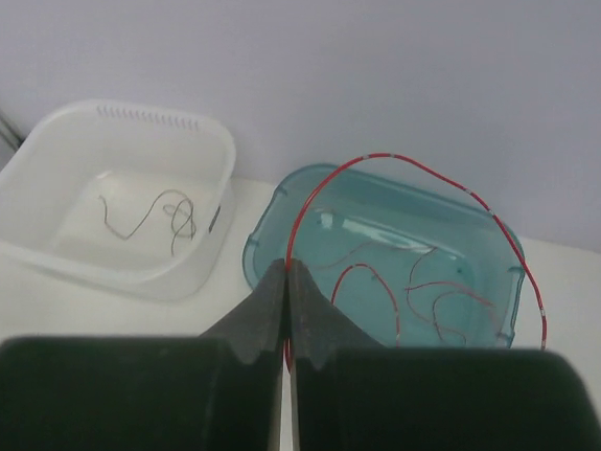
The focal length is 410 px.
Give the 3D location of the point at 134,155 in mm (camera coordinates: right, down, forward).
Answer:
(-296, -124, 716)

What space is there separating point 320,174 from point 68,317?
0.45 meters

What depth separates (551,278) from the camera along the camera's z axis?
637 millimetres

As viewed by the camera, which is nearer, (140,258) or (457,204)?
(457,204)

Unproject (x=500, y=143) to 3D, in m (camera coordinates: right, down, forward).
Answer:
(0.258, -0.105, 0.533)

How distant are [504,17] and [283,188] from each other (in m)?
0.36

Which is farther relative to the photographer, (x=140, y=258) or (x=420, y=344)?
(x=140, y=258)

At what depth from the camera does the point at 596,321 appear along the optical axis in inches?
23.61

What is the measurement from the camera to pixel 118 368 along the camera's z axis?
33 mm

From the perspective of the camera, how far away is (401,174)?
63.1cm

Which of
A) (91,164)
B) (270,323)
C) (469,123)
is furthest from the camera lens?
(91,164)

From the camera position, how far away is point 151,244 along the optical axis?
0.67 m

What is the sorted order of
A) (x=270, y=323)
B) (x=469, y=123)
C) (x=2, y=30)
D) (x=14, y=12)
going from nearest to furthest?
1. (x=270, y=323)
2. (x=469, y=123)
3. (x=14, y=12)
4. (x=2, y=30)

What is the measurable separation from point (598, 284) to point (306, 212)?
0.46 meters

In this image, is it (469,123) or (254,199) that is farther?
(254,199)

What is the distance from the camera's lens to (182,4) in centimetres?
48.5

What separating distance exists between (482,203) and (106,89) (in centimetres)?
62.1

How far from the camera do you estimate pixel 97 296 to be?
636 mm

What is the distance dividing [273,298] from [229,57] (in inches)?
19.48

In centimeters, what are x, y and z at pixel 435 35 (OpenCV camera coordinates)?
(14.3, -20.2, 43.7)

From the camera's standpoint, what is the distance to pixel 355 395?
0.108ft

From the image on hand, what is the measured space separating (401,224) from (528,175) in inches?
7.68

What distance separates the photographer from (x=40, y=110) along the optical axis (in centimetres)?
74.6
